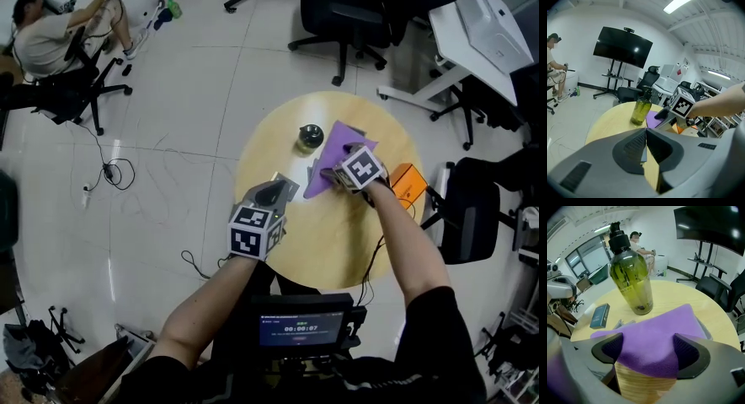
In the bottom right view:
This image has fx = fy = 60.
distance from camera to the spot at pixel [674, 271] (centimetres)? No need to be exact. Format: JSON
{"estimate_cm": 232}
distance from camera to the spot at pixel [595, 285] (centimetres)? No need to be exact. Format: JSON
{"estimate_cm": 323}
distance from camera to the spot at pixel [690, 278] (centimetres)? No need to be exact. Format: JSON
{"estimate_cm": 161}
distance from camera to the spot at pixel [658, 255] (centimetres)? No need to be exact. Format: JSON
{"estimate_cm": 231}
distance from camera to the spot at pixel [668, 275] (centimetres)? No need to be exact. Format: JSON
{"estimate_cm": 217}
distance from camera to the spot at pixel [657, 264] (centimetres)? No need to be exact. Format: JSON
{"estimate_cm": 211}
